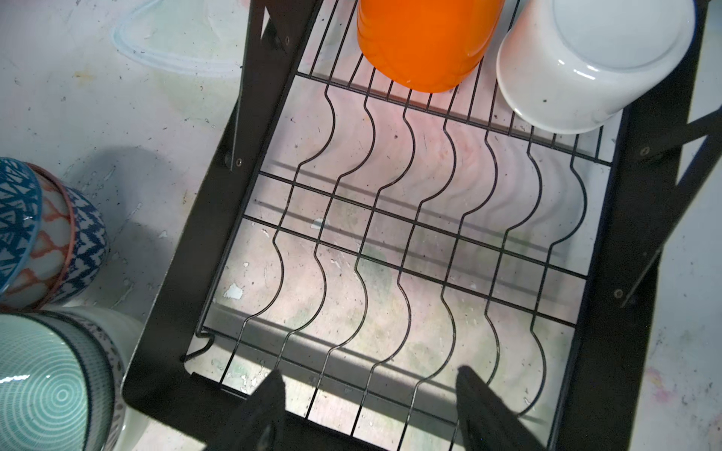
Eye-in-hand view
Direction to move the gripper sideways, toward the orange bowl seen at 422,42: right.
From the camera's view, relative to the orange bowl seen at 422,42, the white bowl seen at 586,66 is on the right.
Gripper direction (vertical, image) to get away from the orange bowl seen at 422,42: down.
